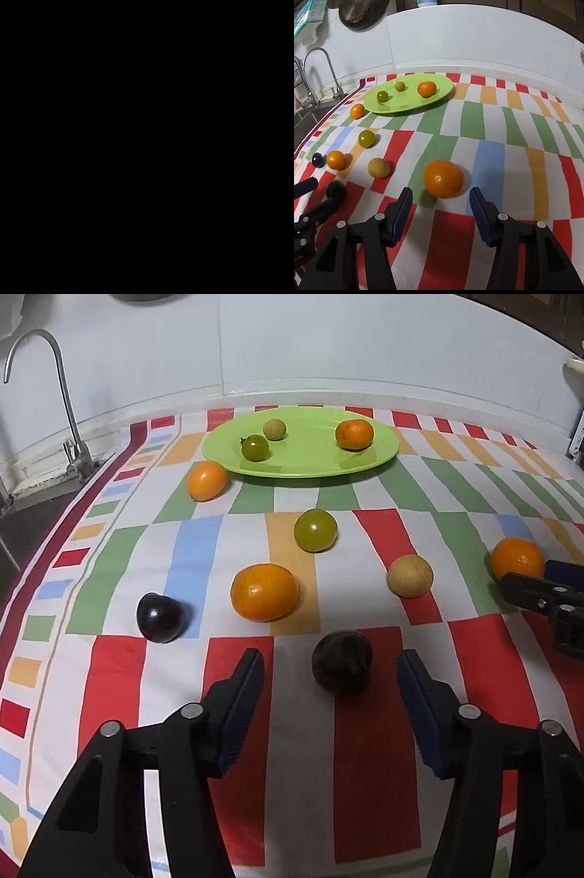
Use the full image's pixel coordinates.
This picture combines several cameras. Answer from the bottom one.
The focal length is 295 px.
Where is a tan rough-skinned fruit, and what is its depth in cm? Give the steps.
Pixel: (409, 575)
Edges: (386, 576), (434, 576)
Size in the image = 434 - 386 = 48 px
Real size ≈ 2.8 cm
Depth = focal length · real size / size in the image = 295 · 2.8 / 48 = 17.2 cm
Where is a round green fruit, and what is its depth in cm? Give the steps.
Pixel: (315, 529)
Edges: (293, 534), (338, 527)
Size in the image = √((338 - 293)² + (534 - 527)²) = 46 px
Real size ≈ 2.9 cm
Depth = focal length · real size / size in the image = 295 · 2.9 / 46 = 18.6 cm
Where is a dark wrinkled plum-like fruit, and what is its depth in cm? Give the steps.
Pixel: (341, 661)
Edges: (341, 630), (341, 693)
Size in the image = 693 - 630 = 63 px
Real size ≈ 2.8 cm
Depth = focal length · real size / size in the image = 295 · 2.8 / 63 = 13.1 cm
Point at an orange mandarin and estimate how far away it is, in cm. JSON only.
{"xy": [354, 434], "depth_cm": 27.9}
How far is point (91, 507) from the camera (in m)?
0.23
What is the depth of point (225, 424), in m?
0.32
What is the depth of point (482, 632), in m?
0.16
